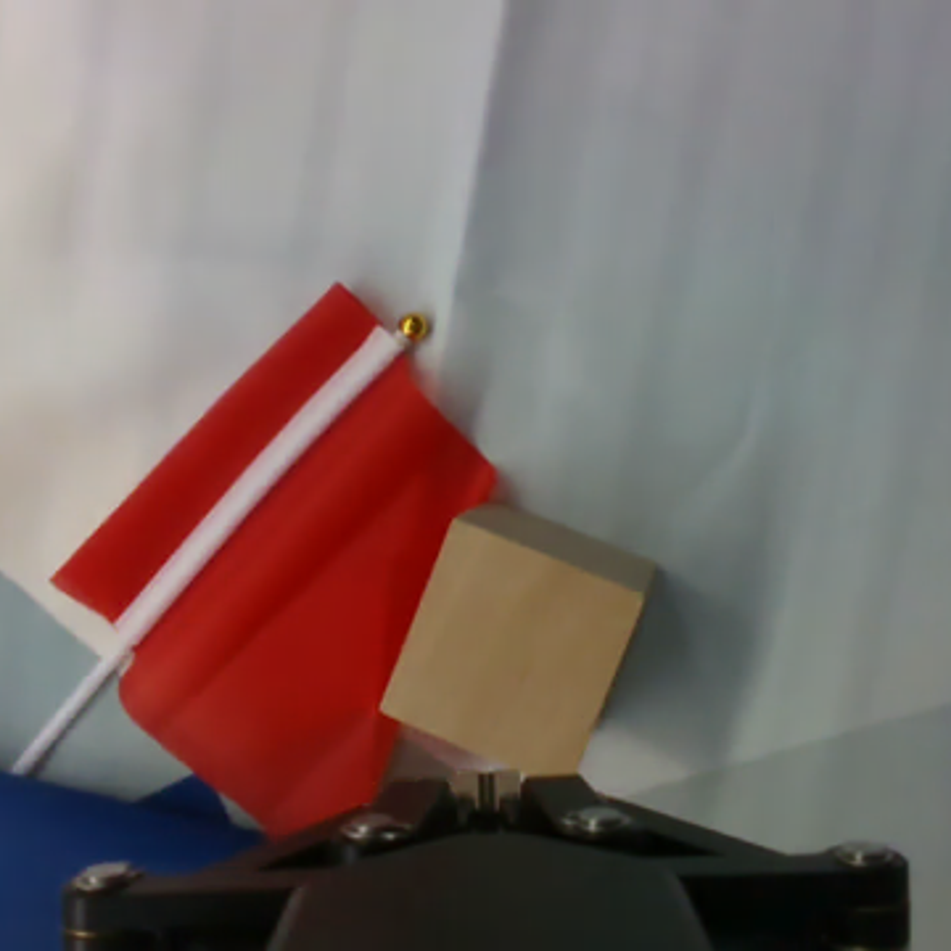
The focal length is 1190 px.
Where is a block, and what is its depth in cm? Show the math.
Location: (532, 608)
Opposite edges: (424, 602), (612, 678)
Size in pixels = √((612 − 424)² + (678 − 602)²) = 203 px
True size ≈ 5.6 cm
Distance = focal length × true size / size in pixels = 1190 × 5.6 / 203 = 32.8 cm
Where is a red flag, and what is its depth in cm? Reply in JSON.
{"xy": [254, 682], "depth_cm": 39.1}
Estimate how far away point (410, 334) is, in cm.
37.9
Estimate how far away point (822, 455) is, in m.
0.370
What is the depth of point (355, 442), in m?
0.387
